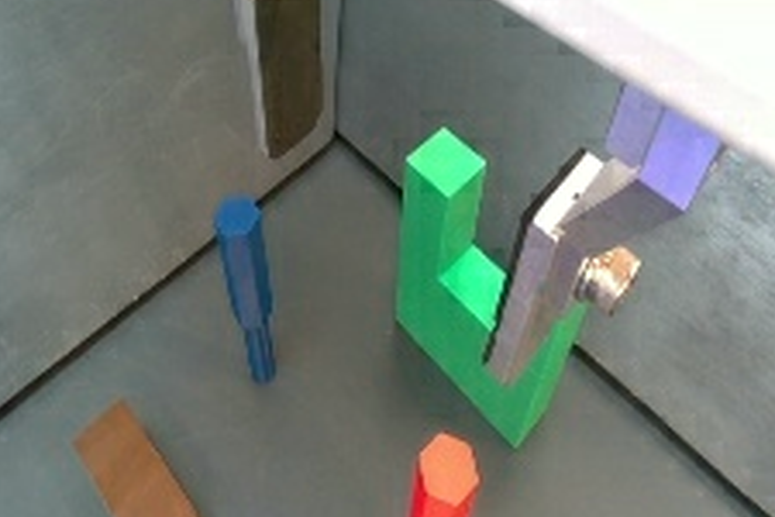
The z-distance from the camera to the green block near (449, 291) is 11.8 in.
